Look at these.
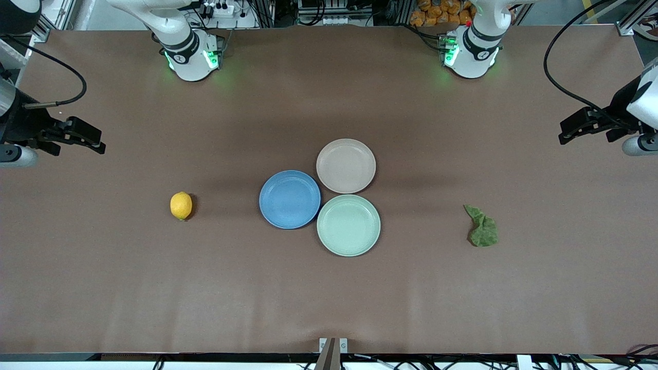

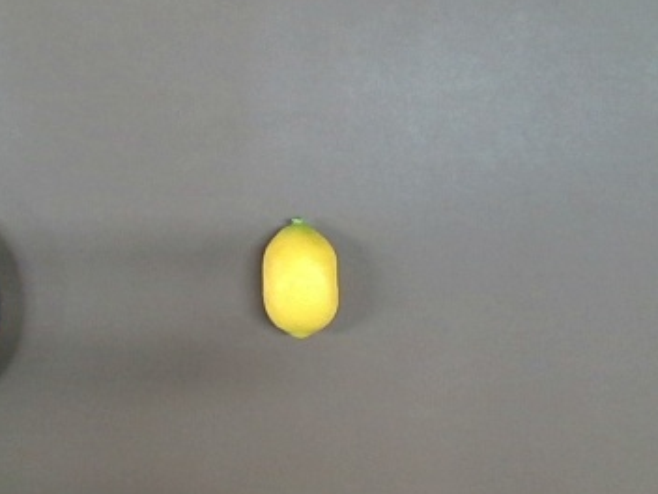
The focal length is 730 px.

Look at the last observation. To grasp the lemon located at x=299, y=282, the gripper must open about 60 millimetres.
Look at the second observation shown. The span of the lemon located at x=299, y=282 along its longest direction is 92 millimetres.
